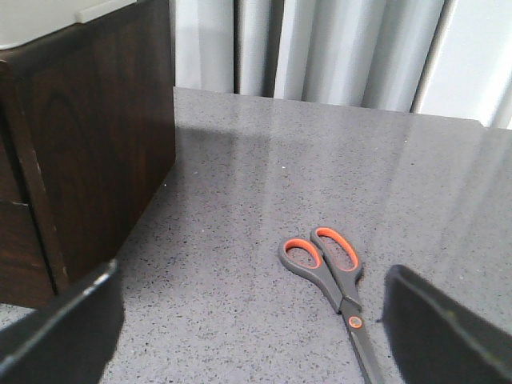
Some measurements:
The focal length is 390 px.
**To separate the scissors at <337, 279> from the gripper, is it good advice to move the scissors at <337, 279> toward the camera image's left?**
no

**When adding a border on one side to centre the drawer at <26, 286>, which side is left without a border, right or left?**
right

